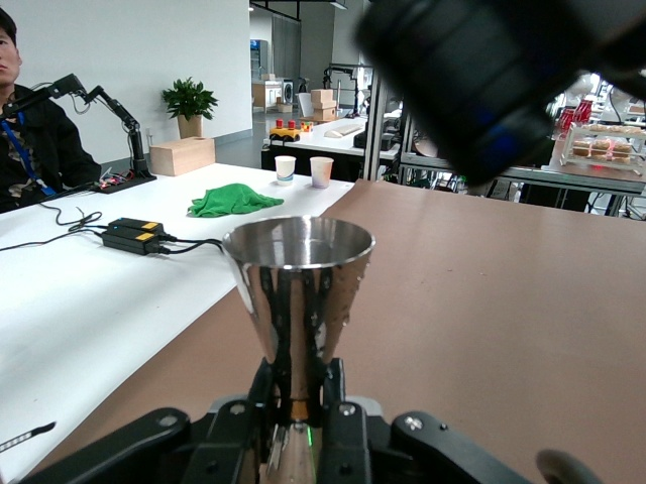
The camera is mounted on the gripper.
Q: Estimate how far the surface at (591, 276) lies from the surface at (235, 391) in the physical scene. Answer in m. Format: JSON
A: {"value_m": 0.706}
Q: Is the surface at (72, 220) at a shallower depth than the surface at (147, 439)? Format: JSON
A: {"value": false}
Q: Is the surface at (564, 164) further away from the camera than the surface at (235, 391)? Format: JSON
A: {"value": true}
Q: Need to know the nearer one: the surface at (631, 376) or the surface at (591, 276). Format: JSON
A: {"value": "surface at (631, 376)"}
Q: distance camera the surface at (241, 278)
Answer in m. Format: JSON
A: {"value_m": 0.114}
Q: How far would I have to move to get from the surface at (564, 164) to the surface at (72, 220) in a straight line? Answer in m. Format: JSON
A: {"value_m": 1.954}
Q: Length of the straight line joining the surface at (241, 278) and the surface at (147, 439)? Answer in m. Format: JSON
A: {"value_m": 0.049}
